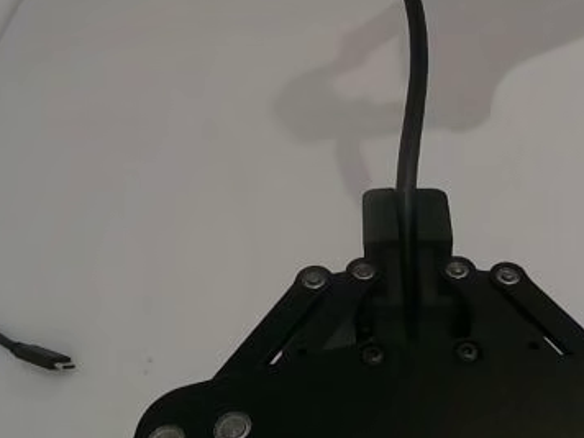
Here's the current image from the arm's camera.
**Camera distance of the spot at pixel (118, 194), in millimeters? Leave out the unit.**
391

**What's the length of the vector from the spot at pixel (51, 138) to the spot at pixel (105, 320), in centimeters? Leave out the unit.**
15

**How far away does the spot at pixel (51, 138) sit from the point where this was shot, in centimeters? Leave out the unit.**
44

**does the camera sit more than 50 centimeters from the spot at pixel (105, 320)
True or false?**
False.

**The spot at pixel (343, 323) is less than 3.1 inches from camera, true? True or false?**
False.

